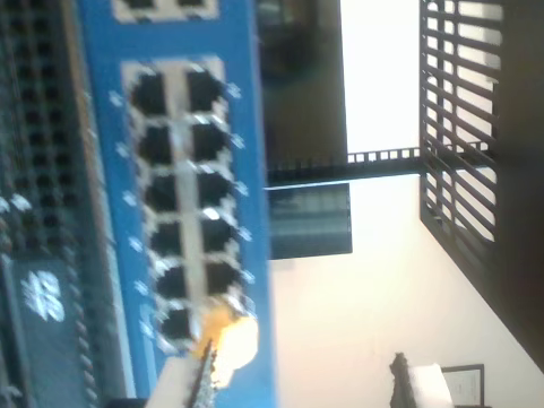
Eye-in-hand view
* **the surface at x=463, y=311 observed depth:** 3.4 metres
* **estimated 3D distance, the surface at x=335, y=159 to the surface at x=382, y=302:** 2.4 metres
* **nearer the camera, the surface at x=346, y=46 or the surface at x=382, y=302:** the surface at x=346, y=46
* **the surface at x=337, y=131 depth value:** 2.9 metres
